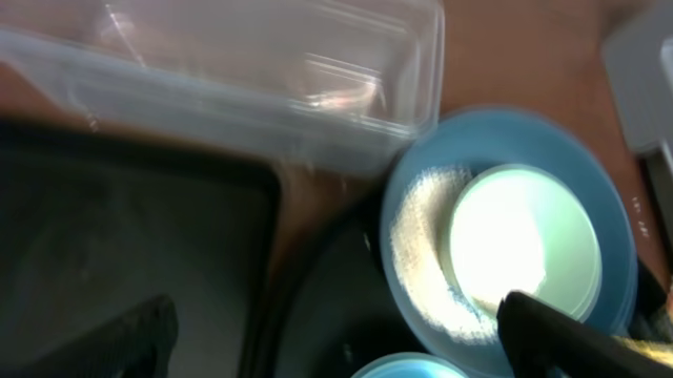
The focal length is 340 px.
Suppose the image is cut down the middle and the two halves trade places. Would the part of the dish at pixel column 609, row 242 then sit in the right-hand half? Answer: No
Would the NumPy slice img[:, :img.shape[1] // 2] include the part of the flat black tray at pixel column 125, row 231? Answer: Yes
